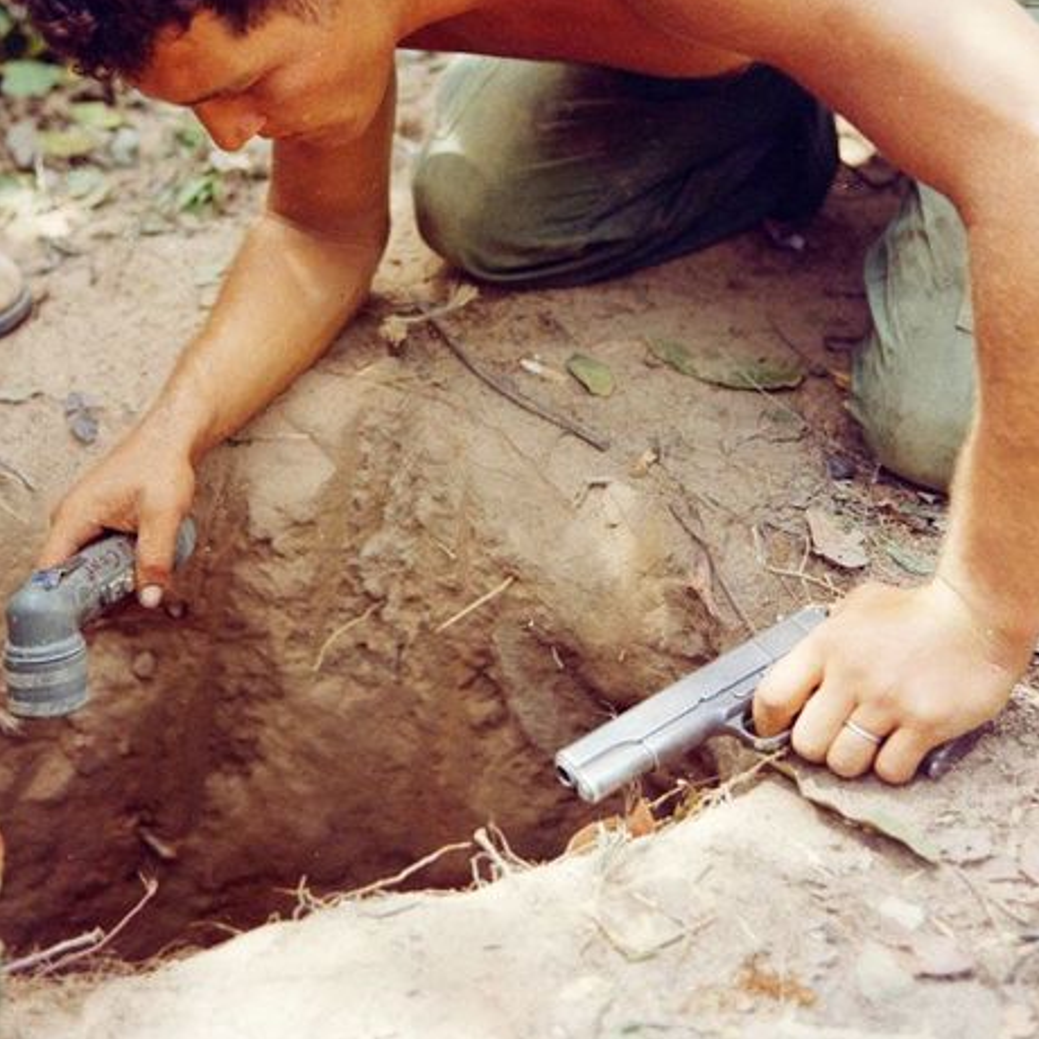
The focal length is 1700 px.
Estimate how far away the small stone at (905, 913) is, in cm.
180.0
